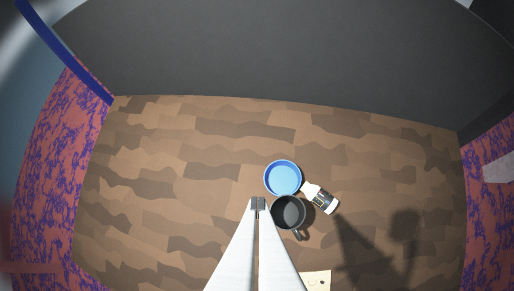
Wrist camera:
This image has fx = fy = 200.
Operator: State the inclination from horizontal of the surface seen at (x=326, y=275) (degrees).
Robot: 0 degrees
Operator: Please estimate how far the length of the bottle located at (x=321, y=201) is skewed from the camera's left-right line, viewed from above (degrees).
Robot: 40 degrees
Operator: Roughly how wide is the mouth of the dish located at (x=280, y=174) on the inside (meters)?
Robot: 0.09m
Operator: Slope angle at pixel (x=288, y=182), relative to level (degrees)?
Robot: 0 degrees
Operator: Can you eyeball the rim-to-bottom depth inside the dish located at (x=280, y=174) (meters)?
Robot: 0.03m
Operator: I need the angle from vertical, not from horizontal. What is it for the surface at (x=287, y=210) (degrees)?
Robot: 90 degrees
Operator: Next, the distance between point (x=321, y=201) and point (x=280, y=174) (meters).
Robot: 0.13m
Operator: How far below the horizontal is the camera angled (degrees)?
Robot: 67 degrees
